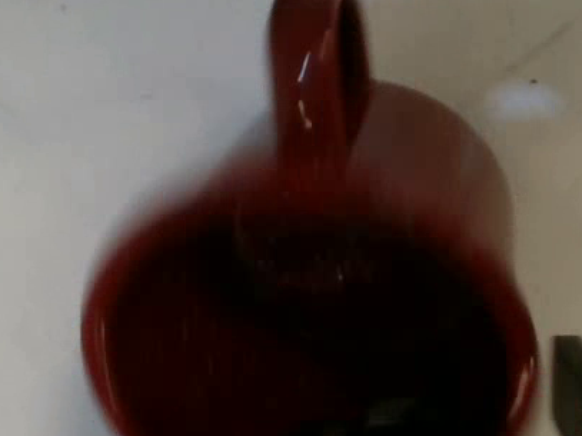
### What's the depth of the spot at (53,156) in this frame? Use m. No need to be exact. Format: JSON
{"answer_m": 0.29}

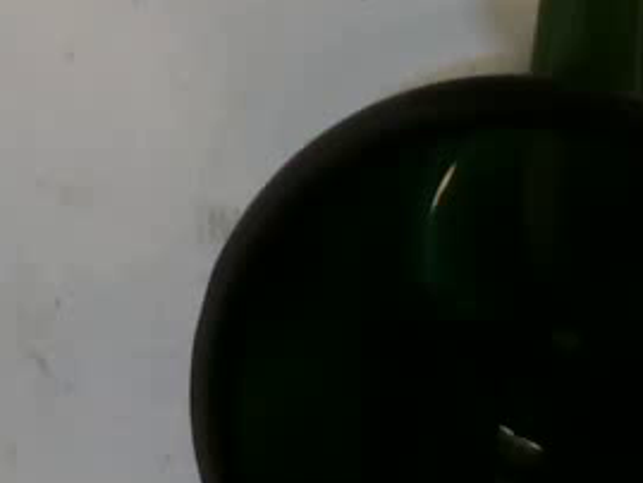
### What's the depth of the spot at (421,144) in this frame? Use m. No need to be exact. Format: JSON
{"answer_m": 0.18}

